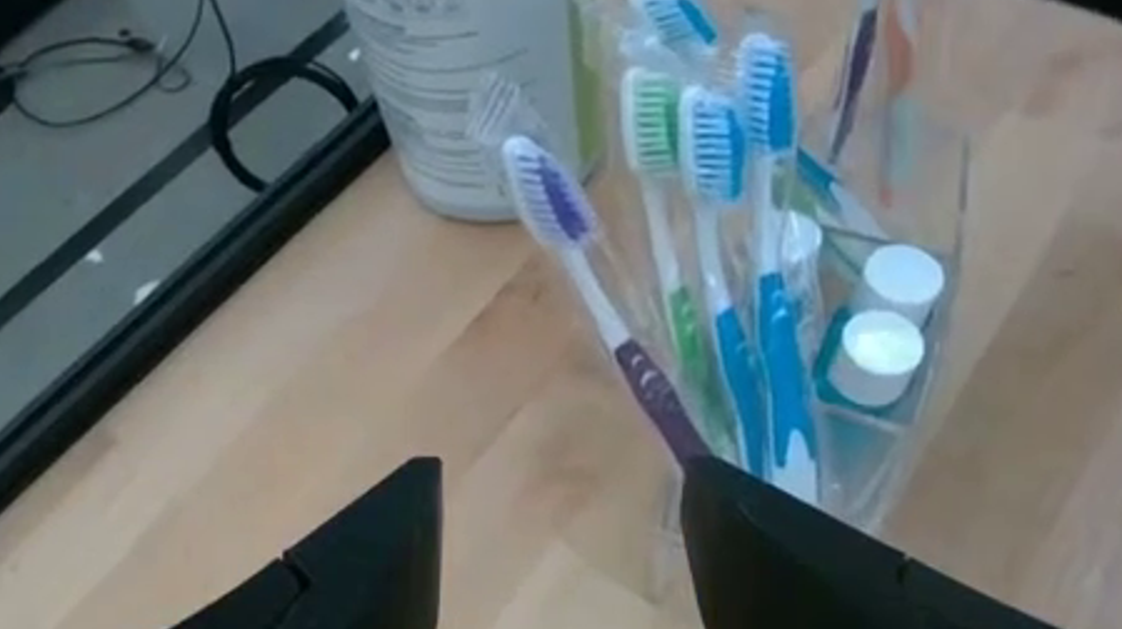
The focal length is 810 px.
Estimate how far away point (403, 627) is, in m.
0.08
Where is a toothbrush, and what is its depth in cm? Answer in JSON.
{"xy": [553, 200], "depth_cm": 19.7}
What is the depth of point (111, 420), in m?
0.38
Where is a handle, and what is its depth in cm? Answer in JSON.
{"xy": [645, 380], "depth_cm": 22.9}
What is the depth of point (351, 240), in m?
0.41
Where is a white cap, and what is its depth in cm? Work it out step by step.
Pixel: (880, 358)
Opposite edges: (854, 403), (897, 316)
Size in pixels = sqrt((897 - 854)^2 + (403 - 316)^2) = 97 px
Physical size: about 2.8 cm
Depth = focal length * physical size / size in pixels = 810 * 2.8 / 97 = 23.4 cm
